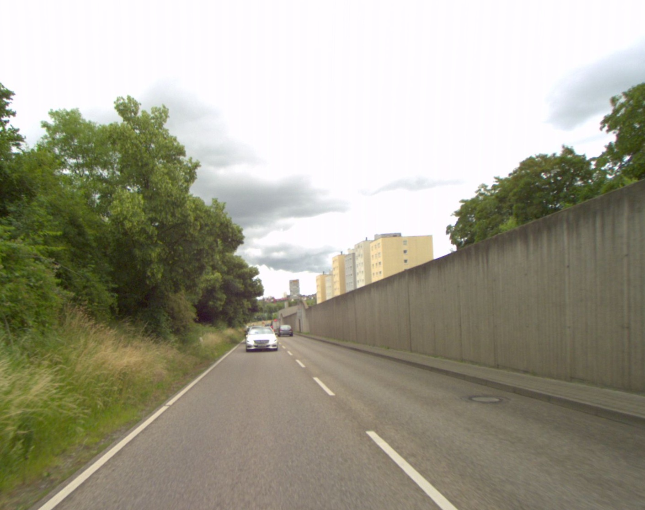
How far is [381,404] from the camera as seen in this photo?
27.1 ft

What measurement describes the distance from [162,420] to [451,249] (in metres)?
55.4

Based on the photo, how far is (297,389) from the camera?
10.2 meters

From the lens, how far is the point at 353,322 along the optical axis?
26693 millimetres

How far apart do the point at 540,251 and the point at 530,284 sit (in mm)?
750

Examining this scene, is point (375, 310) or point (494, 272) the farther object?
point (375, 310)

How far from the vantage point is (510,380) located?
10.0 metres

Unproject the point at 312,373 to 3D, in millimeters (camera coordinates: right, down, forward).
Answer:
(-391, 3847, 13182)

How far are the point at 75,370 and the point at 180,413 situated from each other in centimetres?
211

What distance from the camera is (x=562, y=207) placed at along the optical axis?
53.4 m

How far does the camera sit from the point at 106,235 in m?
12.4

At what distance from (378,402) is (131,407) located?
503 centimetres

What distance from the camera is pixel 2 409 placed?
3.99m

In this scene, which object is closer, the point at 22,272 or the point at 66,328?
the point at 22,272

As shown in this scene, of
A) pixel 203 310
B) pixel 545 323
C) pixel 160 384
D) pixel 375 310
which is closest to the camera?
pixel 545 323

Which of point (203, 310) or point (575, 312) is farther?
point (203, 310)

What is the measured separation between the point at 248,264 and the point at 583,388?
2882cm

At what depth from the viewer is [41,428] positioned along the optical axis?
457 centimetres

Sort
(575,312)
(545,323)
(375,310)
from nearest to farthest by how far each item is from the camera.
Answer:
1. (575,312)
2. (545,323)
3. (375,310)

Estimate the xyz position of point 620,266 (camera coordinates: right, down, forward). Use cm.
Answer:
(467, 28, 761)

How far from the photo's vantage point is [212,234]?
1601 centimetres

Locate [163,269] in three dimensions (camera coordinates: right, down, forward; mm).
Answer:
(-6046, 501, 15078)

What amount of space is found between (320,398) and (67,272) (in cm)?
774
